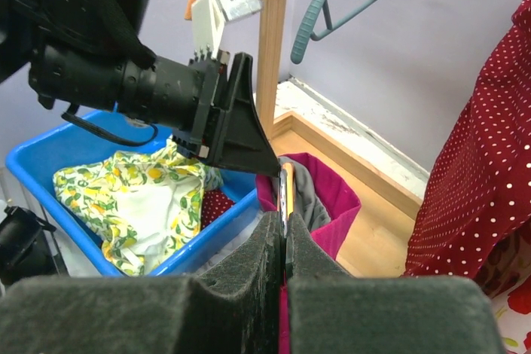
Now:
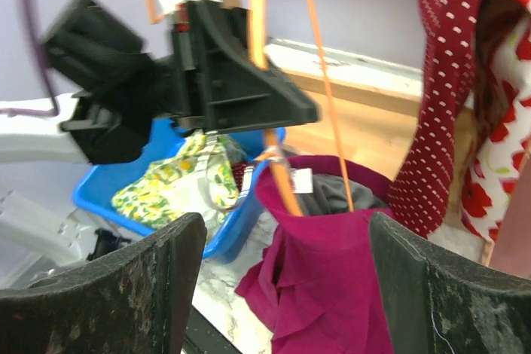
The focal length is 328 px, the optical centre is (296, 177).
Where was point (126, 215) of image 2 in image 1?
[62, 199]
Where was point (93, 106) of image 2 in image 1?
moved
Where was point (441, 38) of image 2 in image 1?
[509, 186]
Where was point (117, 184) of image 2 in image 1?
[68, 159]
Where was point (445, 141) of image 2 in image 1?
hidden
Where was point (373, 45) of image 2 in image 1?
[387, 127]
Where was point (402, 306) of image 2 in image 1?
on the gripper
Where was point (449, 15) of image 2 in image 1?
[528, 166]
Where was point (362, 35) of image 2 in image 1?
[381, 112]
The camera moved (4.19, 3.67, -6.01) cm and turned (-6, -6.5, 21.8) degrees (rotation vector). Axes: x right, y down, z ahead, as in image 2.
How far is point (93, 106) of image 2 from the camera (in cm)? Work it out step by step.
Match in image 1: it moved, so can't triangulate
Depth ~ 33.2 cm
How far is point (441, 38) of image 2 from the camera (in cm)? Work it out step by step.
Match in image 1: (509, 186)
Lens distortion: small
Without the rotation = (509, 186) rotated by (6, 6.5, -21.8) degrees = (549, 56)
Shift in x = 549 - 441 = 108 px
Pixels from centre = 549 - 296 = 253 px
Depth = (focal length * move right - pixels from centre * move ahead) / shift = (328 * 4.19 - 253 * (-6.01)) / 108 = (1374.32 - (-1520.53)) / 108 = 2894.85 / 108 = 26.8 cm
